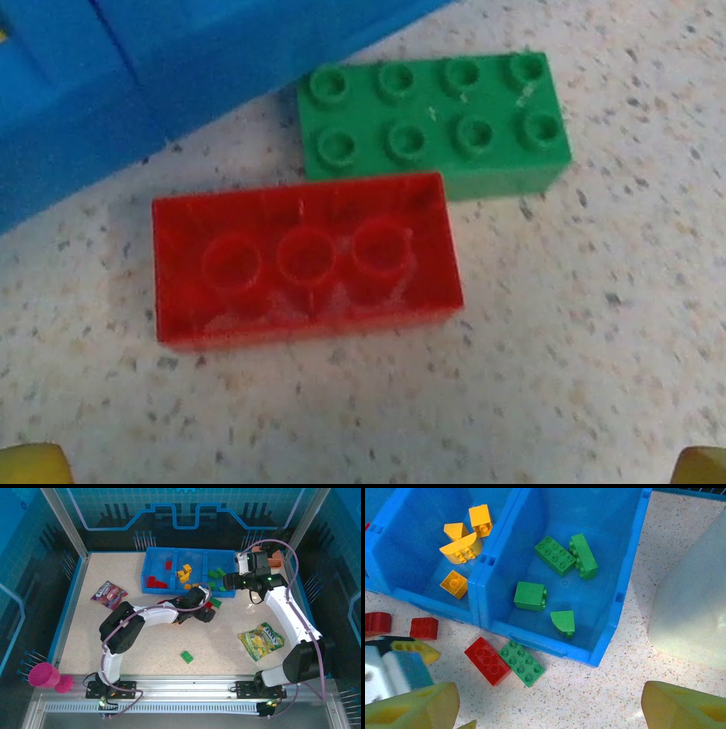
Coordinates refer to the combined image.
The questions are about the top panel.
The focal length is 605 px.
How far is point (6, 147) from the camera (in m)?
0.104
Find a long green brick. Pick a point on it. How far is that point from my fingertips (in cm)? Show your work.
Where the fingertips would meet: at (367, 480), depth ≈ 9.3 cm
Long green brick: at (434, 126), depth ≈ 14.4 cm
Forward = object depth - fingertip depth = 14.4 - 9.3 = 5.1 cm
Right of the fingertips ≈ 1.7 cm
Down from the fingertips ≈ -6.6 cm
Total distance = √(forward² + right² + down²) = √(5.1² + 1.7² + (-6.6)²) = 8.5 cm
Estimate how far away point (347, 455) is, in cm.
13.9
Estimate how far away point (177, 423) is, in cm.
13.9
